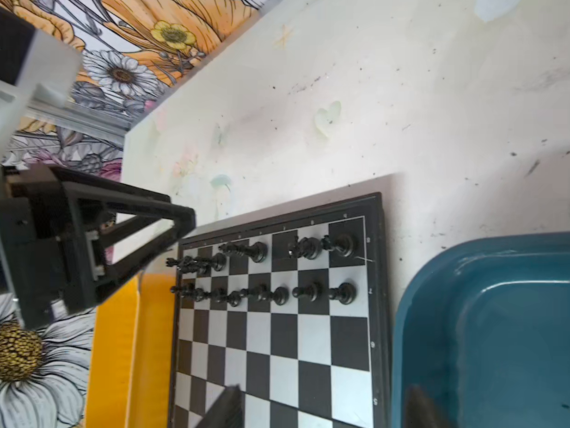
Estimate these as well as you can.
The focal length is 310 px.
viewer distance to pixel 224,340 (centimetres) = 34.3
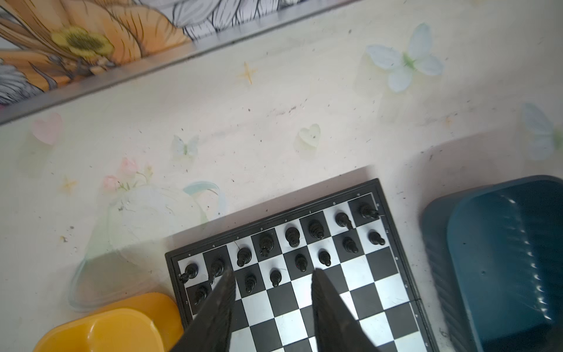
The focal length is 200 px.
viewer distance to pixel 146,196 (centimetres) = 30.9
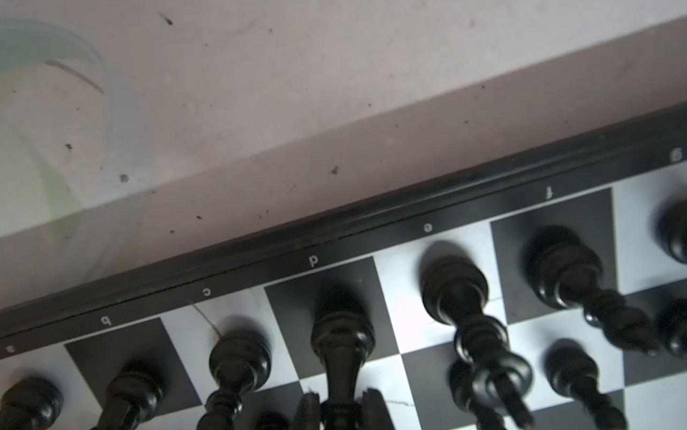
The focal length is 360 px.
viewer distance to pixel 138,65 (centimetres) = 11.2
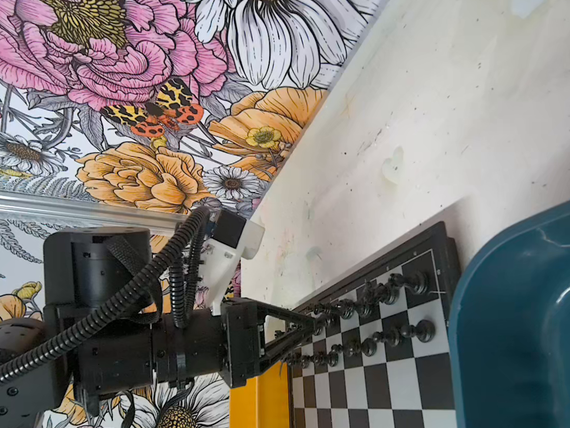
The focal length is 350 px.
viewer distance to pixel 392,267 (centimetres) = 29.5
